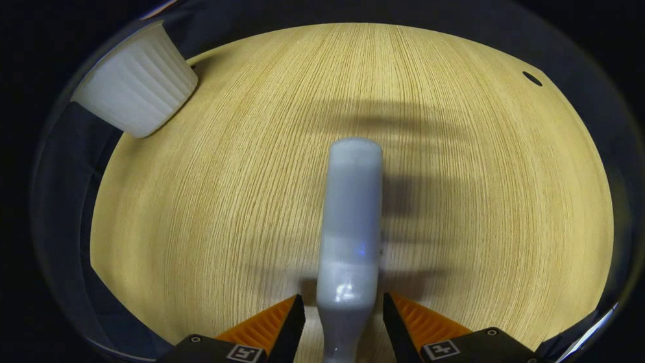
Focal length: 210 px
Pixel [311, 132] nearer to the lens than pixel [411, 204]?
Answer:
No.
What distance separates pixel [332, 113] from the camera? No need to be exact. Say it as you would aloud.
Answer:
Eighteen centimetres.
What is the depth value of pixel [509, 247]? No need to be exact. Say it as you would aloud.
Answer:
Eleven centimetres.
Give the depth of pixel [299, 121] relative to the camera. No need to be exact. Say it as you would aloud.
Answer:
Eighteen centimetres.
Looking at this photo, what's the depth of pixel [385, 89]? No need to be exact. Say it as you would aloud.
Answer:
Eighteen centimetres.
Say the depth of pixel [174, 176]. No need to be exact. Say it as you would aloud.
Answer:
Nineteen centimetres.
